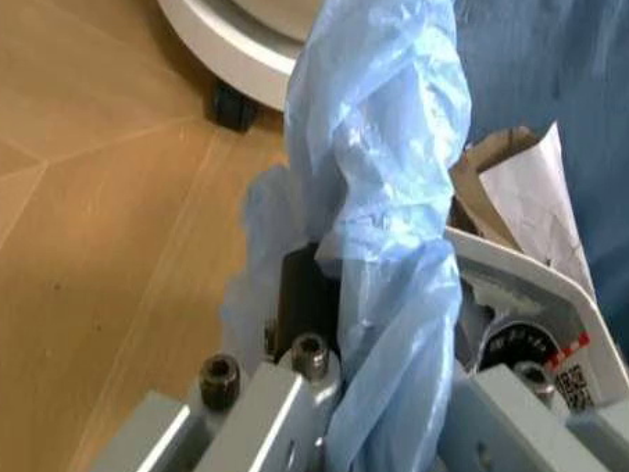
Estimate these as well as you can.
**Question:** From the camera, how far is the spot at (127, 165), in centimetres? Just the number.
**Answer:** 47.8

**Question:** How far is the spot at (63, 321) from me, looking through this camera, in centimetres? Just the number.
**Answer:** 41.5

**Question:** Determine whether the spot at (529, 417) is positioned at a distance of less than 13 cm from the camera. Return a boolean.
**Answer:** true

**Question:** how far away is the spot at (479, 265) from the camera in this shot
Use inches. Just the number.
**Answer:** 7.7

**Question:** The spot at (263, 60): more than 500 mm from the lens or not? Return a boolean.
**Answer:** false

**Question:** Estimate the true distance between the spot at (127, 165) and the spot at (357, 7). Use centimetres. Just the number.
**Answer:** 42.6

